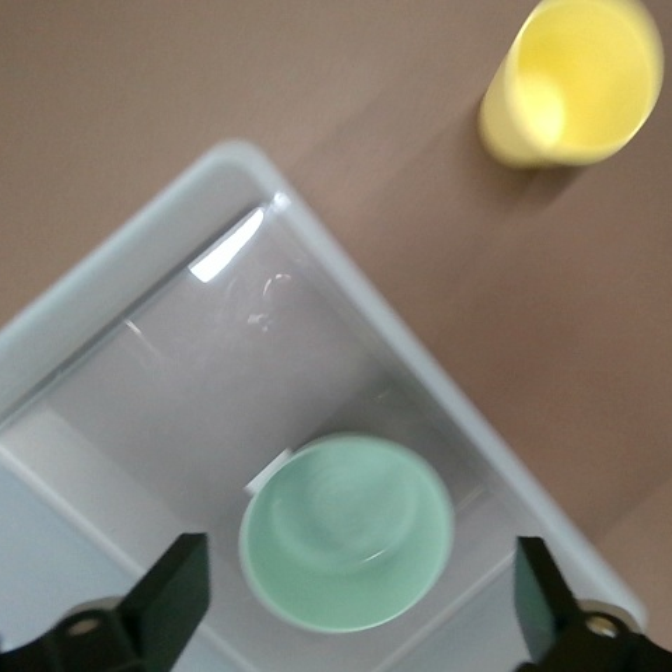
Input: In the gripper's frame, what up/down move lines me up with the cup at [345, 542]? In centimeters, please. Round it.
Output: 8 centimeters down
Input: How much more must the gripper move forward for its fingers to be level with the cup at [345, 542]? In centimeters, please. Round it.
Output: 18 centimeters
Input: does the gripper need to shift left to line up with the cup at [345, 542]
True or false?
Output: true
